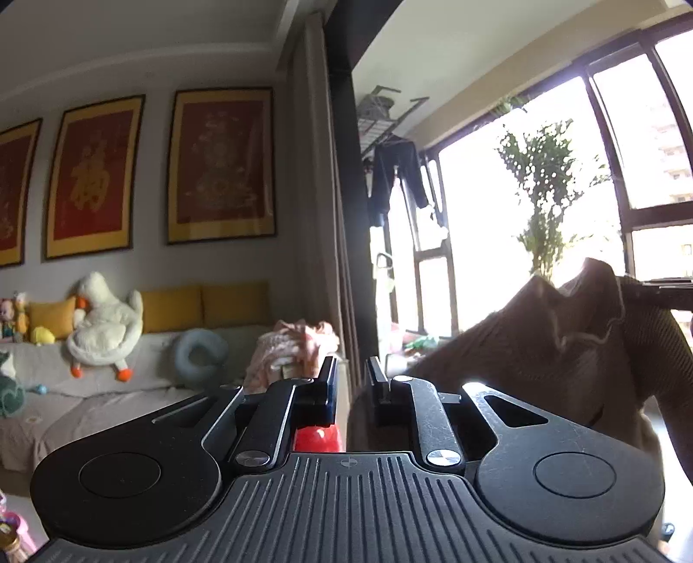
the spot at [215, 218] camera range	1.83 metres
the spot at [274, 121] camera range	1.93 metres
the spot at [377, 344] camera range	1.85 metres
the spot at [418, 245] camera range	3.88 metres
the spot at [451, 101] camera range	2.61 metres
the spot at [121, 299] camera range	1.60 metres
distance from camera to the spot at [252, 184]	1.91 metres
